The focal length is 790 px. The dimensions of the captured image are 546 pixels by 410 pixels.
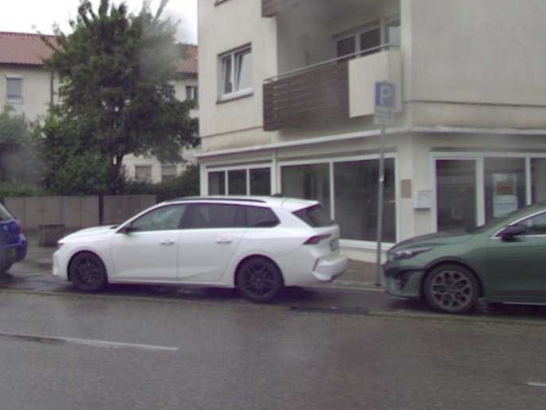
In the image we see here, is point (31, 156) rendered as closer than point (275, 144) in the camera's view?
No

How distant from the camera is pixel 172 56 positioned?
94.0ft

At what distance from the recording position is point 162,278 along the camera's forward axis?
37.8 ft

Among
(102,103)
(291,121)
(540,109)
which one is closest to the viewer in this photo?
(540,109)

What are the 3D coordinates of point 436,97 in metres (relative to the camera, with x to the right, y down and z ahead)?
(3.01, -2.01, 15.91)

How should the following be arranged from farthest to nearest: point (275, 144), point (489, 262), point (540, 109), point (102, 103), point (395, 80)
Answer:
point (102, 103), point (275, 144), point (540, 109), point (395, 80), point (489, 262)

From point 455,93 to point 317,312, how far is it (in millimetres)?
6887

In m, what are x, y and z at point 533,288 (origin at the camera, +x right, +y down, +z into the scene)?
(2.97, 0.94, 10.19)

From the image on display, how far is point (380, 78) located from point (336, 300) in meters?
5.79

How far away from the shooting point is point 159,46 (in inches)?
1163

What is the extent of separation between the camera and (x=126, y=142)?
29146mm

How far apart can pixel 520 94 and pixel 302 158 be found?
4.70 meters

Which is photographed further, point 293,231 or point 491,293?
point 293,231

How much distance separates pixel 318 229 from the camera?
11189 mm

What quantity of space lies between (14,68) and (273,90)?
31084mm

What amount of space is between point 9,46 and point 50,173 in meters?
24.2

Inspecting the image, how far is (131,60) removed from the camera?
29066 millimetres

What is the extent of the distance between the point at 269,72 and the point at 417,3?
5.16 metres

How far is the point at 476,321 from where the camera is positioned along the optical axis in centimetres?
1015

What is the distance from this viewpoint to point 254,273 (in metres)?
11.3

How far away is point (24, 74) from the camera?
46.3 m

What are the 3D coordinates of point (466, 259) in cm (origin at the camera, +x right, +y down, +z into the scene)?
(230, 64, 1040)
